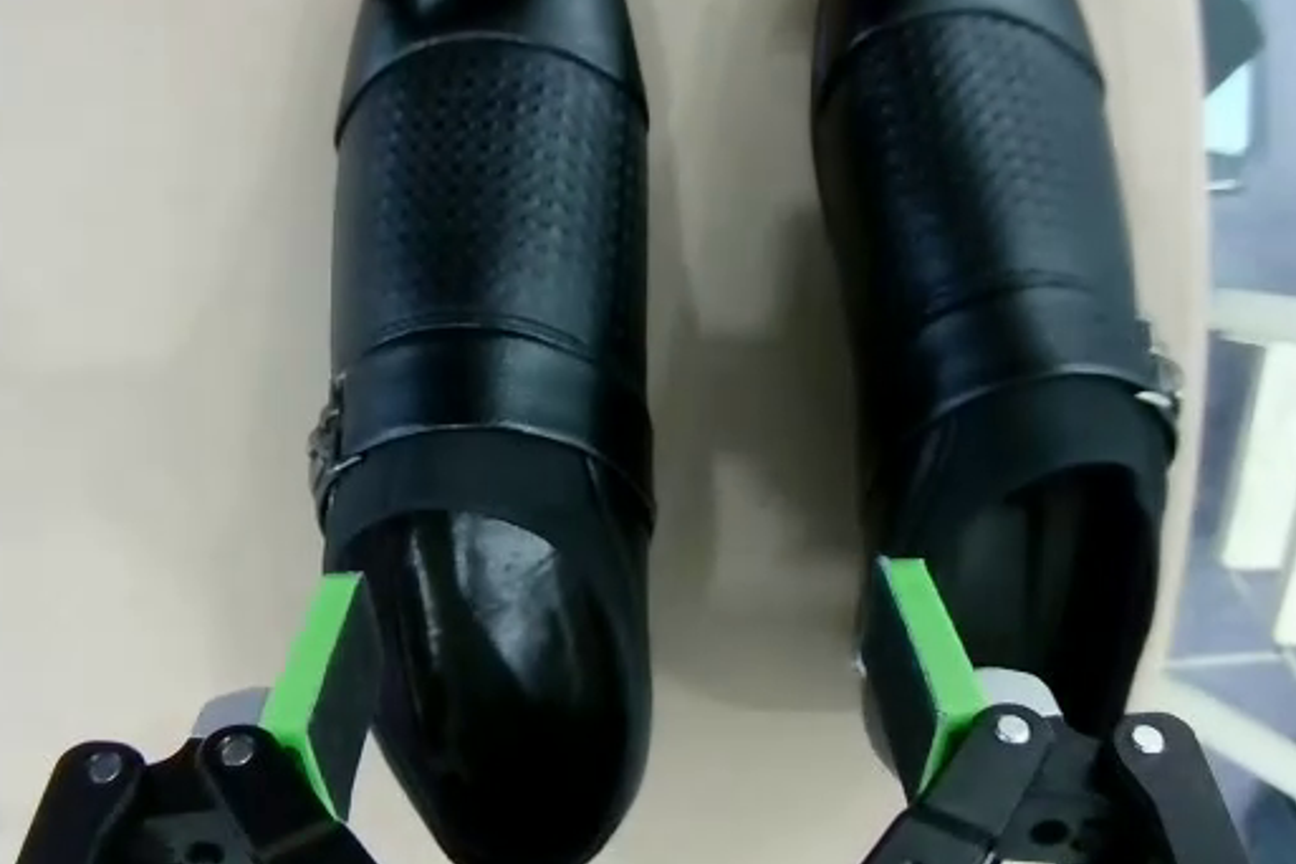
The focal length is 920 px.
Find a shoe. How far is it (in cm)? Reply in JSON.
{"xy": [483, 445], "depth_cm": 17.9}
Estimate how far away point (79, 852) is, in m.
0.07
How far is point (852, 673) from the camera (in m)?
0.28
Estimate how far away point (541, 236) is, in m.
0.20
